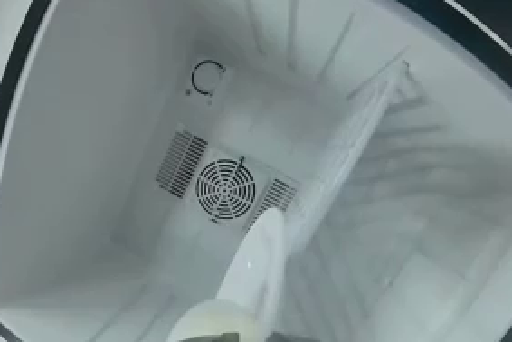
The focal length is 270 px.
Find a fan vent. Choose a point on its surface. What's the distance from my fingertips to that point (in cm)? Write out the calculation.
Where the fingertips would meet: at (237, 326), depth ≈ 10.7 cm
Fan vent: at (221, 183), depth ≈ 35.5 cm
Forward = object depth − fingertip depth = 35.5 − 10.7 = 24.8 cm
Right of the fingertips ≈ -3.6 cm
Down from the fingertips ≈ -7.2 cm
Total distance = √(forward² + right² + down²) = √(24.8² + (-3.6)² + (-7.2)²) = 26.1 cm
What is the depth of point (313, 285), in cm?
37.8
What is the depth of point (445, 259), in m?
0.250
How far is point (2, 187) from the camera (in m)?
0.172
